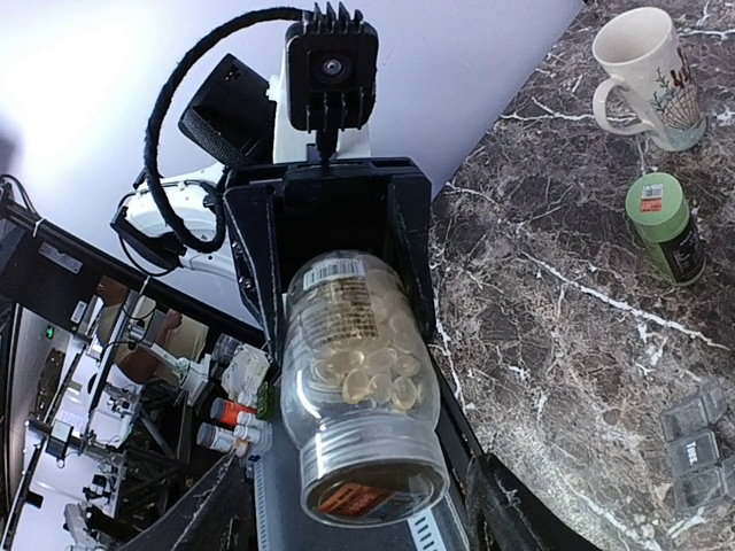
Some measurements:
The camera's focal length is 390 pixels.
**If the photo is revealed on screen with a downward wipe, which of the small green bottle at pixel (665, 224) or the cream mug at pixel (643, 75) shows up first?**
the cream mug

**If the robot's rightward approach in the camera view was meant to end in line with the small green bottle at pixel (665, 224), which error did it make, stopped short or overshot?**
stopped short

